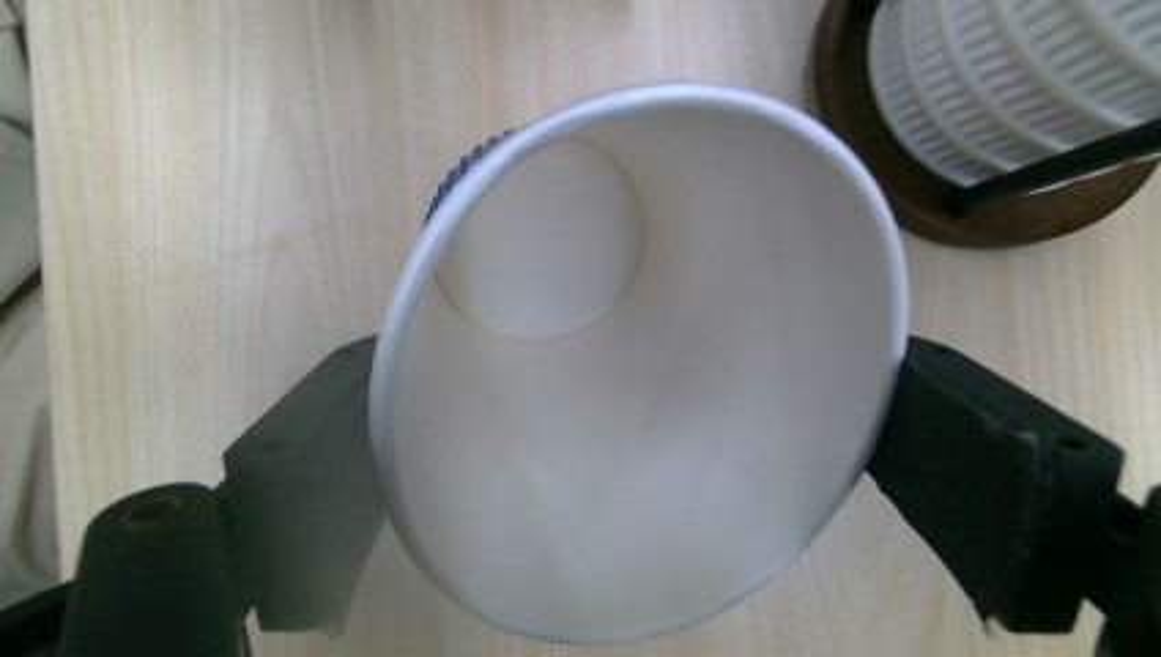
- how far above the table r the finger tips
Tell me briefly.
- The tips are 65 mm up.
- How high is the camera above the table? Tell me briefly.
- It's 177 mm up.
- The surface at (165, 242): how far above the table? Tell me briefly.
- It's 0 mm up.
